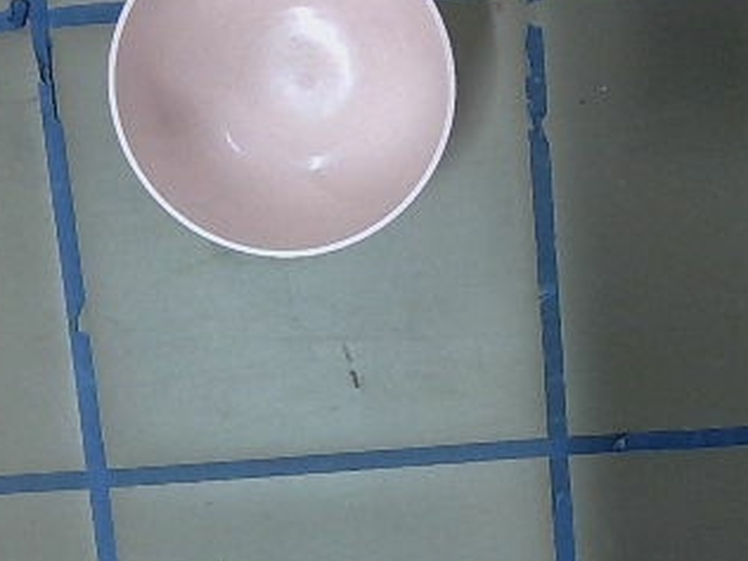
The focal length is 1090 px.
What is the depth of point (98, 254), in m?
0.549
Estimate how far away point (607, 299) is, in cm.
55.1
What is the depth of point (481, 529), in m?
0.569
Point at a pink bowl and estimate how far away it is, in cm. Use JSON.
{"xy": [282, 62], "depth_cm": 52.8}
